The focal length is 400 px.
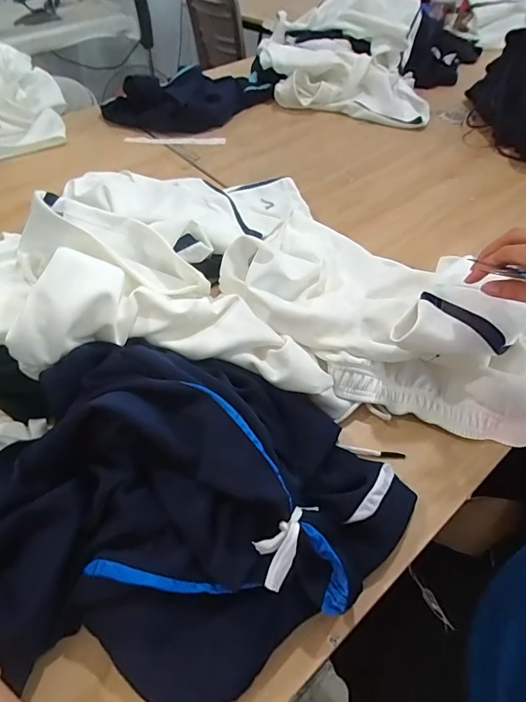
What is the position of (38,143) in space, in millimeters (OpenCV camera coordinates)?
(-531, -491, 860)

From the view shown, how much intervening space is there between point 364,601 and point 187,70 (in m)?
1.156

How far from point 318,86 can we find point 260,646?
1.089 metres

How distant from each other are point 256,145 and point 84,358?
67.1 centimetres

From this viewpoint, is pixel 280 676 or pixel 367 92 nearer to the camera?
pixel 280 676

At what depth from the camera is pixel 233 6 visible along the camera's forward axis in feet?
5.124

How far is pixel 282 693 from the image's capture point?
1.147ft

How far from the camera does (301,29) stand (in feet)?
3.226

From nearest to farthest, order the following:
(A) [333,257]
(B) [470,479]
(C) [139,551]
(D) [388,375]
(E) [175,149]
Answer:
(C) [139,551]
(B) [470,479]
(D) [388,375]
(A) [333,257]
(E) [175,149]

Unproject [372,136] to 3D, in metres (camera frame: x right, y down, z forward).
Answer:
(0.254, -0.503, 0.903)

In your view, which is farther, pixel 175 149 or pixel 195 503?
pixel 175 149

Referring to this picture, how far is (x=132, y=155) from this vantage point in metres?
0.870

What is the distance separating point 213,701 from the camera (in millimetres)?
324

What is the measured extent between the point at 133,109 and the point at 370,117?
599 millimetres

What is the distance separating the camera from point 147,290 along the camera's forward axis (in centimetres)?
46.5

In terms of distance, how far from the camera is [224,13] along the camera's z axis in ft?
5.231

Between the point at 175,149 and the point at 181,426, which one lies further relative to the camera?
the point at 175,149

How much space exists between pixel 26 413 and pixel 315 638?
0.375 metres

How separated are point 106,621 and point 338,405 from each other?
0.971 ft

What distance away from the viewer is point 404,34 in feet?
3.140

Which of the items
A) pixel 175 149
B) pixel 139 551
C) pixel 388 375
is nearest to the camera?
pixel 139 551

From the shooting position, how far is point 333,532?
0.376 meters

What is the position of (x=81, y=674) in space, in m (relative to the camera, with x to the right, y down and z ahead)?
(-0.154, 0.269, 0.349)
